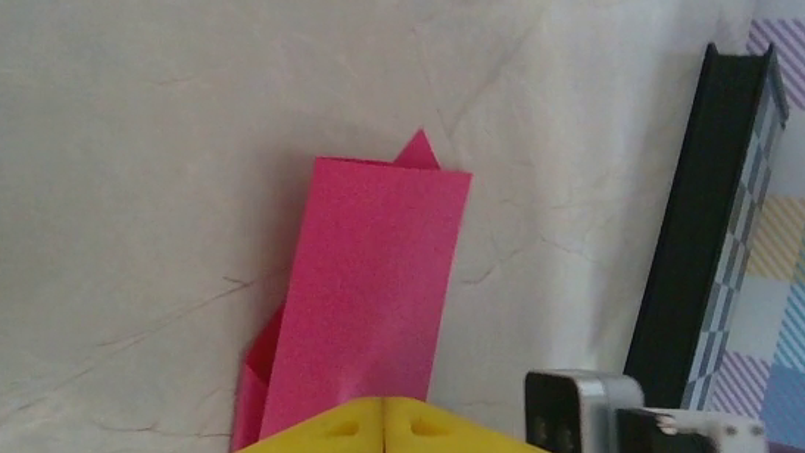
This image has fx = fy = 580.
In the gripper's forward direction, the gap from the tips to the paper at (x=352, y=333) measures 4 centimetres.
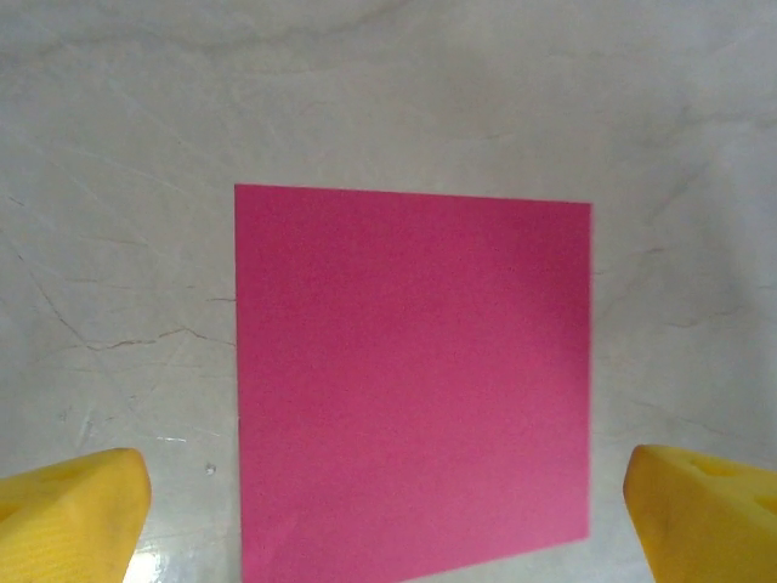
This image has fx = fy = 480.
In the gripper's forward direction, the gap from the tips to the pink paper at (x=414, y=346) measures 13 centimetres.
